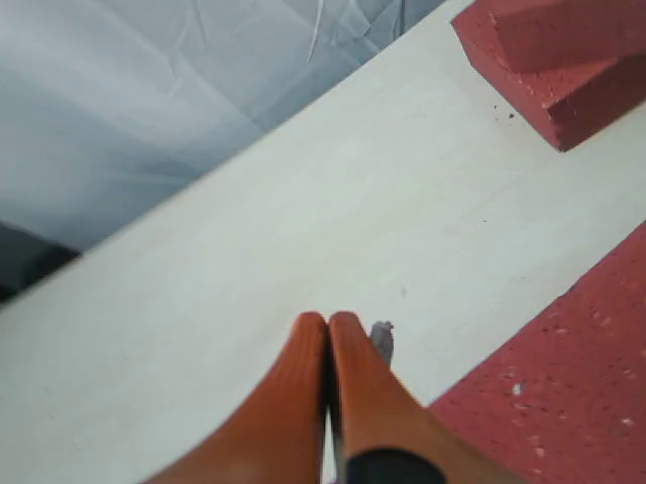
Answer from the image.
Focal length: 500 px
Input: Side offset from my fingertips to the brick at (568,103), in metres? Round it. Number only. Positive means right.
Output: +0.14
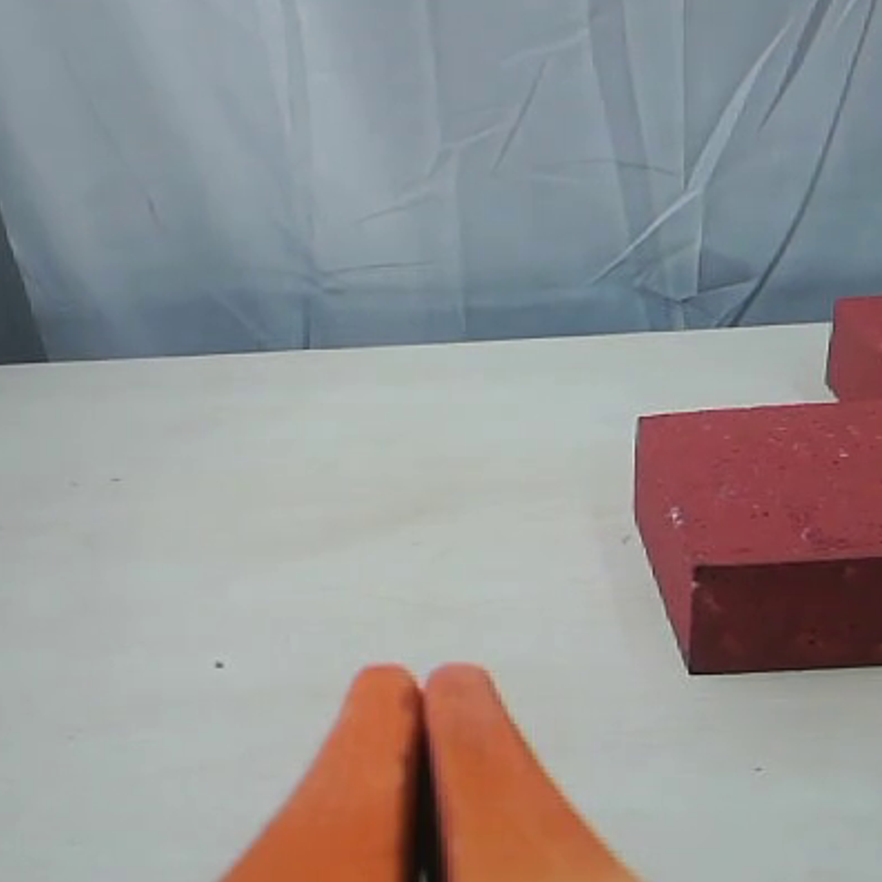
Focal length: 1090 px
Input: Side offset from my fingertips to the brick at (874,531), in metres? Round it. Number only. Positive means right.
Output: +0.16
